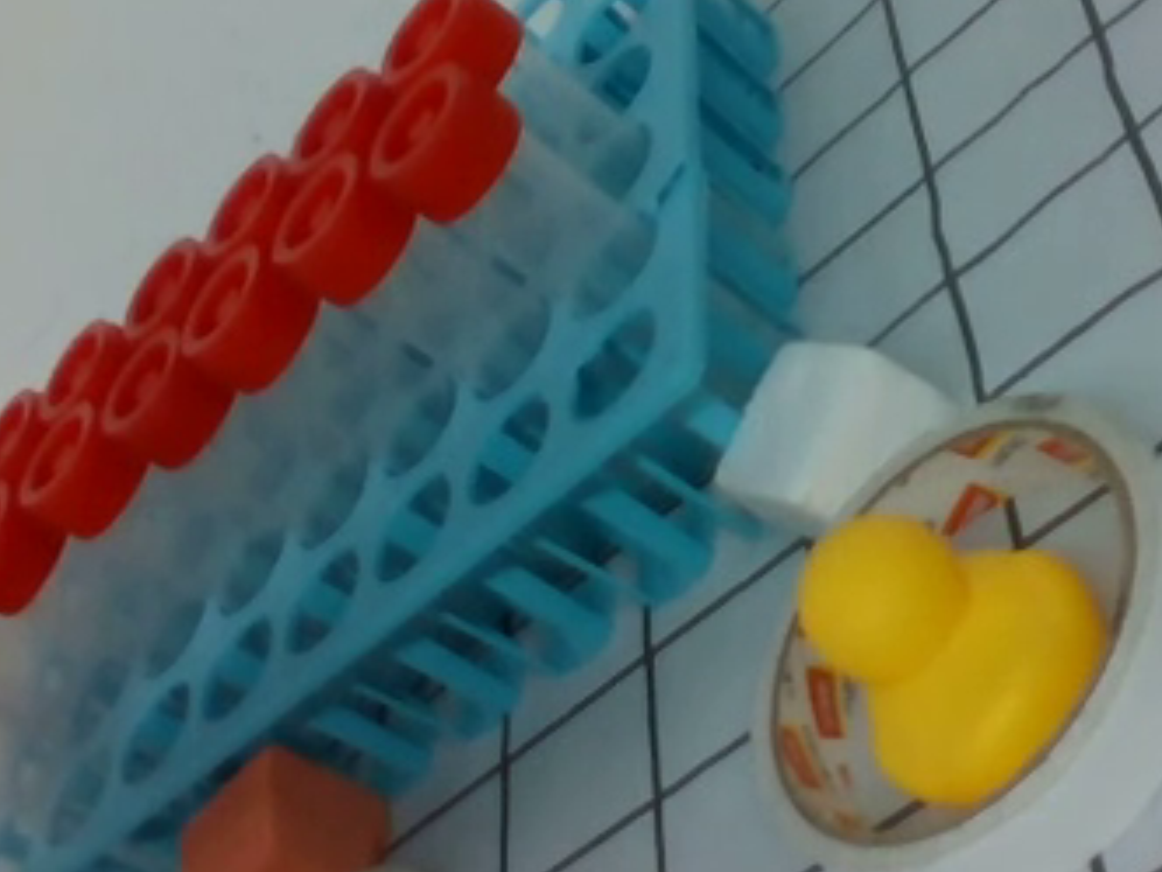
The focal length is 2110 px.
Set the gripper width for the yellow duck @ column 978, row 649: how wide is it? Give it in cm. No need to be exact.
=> Approximately 5 centimeters.
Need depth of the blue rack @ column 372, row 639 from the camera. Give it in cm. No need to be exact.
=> Approximately 45 centimeters.
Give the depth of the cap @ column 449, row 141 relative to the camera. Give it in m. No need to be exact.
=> Approximately 0.41 meters.
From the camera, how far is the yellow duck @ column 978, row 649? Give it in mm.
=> Approximately 343 millimeters.
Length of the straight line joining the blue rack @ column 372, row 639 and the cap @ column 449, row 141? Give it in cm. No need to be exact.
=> Approximately 11 centimeters.
